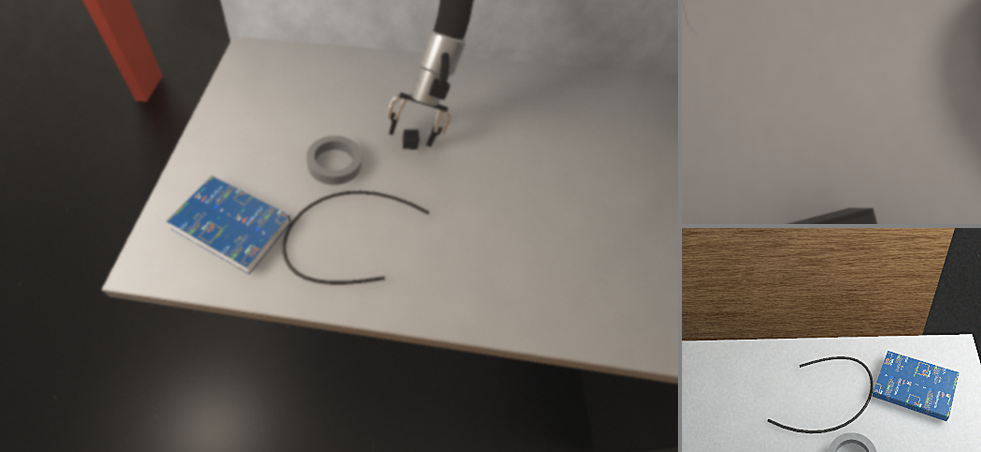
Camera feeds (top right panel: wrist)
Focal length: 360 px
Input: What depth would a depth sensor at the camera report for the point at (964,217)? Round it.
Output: 15 cm
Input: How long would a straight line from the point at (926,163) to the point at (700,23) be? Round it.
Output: 11 cm
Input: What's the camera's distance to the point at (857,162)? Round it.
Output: 14 cm
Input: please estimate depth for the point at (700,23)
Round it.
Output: 14 cm
